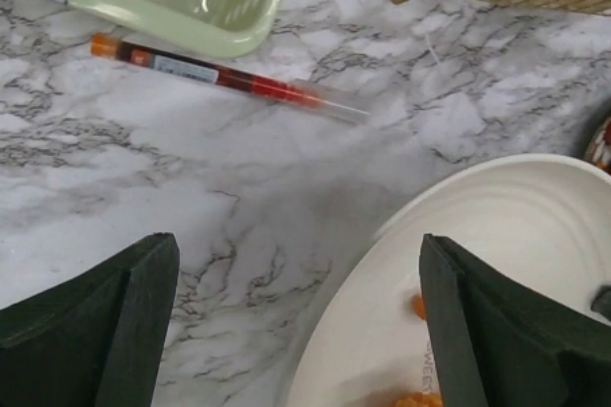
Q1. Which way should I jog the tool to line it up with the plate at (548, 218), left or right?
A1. Going by the photo, right.

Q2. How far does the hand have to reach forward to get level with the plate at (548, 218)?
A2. Estimated 52 mm.

